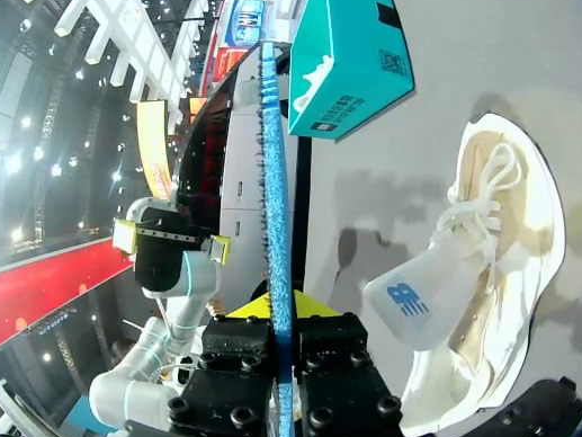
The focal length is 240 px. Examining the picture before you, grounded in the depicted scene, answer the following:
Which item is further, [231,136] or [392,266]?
[231,136]

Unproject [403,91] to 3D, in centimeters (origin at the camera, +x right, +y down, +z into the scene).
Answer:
(18.1, -19.8, 31.0)

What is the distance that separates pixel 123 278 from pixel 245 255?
510.6 centimetres

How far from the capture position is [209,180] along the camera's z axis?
2516 mm

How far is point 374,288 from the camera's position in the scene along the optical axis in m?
0.13

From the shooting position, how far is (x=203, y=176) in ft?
8.19

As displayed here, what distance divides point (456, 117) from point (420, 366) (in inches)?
10.91

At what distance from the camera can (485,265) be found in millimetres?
112

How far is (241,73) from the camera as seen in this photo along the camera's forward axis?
7.885ft

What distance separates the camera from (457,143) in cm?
22.8

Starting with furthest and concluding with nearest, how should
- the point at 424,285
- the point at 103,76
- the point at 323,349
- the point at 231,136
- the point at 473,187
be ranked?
the point at 103,76
the point at 231,136
the point at 473,187
the point at 424,285
the point at 323,349

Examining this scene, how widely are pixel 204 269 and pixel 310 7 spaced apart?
0.60 metres

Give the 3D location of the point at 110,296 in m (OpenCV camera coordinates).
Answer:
(-4.809, 2.191, 4.835)

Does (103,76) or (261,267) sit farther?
(103,76)

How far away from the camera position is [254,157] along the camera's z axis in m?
2.47

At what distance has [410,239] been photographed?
329 millimetres

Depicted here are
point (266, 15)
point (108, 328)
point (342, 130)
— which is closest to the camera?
point (342, 130)

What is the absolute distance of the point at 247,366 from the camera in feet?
0.21

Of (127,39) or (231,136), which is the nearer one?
(231,136)

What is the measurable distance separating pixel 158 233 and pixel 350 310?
1.447 feet

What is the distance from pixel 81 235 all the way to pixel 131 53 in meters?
4.85

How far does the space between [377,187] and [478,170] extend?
11.49 inches

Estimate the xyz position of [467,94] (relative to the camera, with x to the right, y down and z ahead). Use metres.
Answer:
(0.211, -0.142, 0.195)
